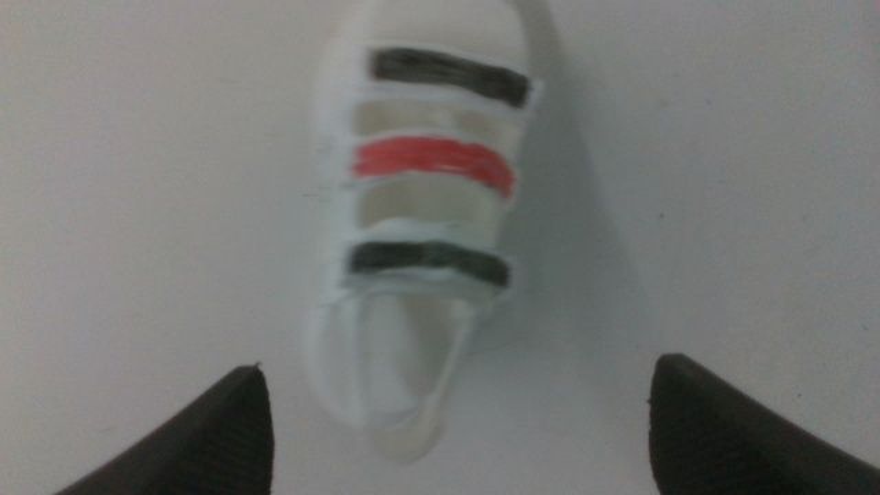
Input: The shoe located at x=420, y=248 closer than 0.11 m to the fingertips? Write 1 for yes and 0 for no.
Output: 1
